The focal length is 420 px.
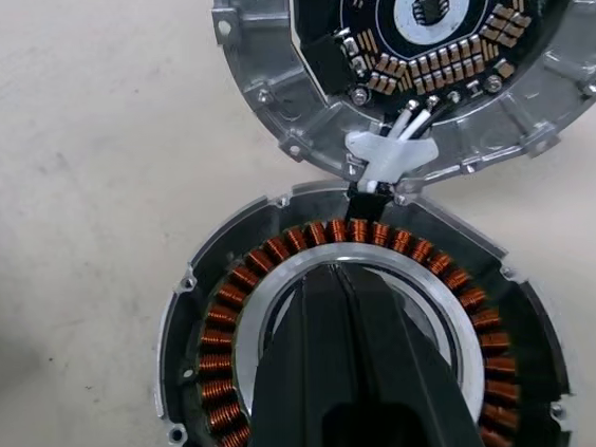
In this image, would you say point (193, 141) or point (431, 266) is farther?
point (193, 141)

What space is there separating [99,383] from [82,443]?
0.050ft

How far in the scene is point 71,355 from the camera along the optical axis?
0.385ft

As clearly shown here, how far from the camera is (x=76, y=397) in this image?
111mm

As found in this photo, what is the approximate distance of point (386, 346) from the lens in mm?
64

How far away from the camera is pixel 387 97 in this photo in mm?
109

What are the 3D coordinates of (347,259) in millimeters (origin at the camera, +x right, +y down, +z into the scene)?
(13, 10, 113)

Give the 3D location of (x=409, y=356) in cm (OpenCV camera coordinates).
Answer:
(1.7, 2.0, 6.2)

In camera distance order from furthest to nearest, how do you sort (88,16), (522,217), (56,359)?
1. (88,16)
2. (522,217)
3. (56,359)

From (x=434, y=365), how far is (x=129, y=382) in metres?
0.088

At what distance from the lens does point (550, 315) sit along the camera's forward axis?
10.3cm

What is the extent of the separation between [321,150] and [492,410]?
0.076 metres

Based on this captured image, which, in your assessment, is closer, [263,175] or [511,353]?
[511,353]

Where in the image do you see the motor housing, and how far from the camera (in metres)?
(225,295), 0.106 metres

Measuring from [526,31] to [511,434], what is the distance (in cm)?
9.2

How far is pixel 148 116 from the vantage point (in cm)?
17.0

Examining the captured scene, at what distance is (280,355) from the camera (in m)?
0.069

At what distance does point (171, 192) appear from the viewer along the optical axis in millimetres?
150
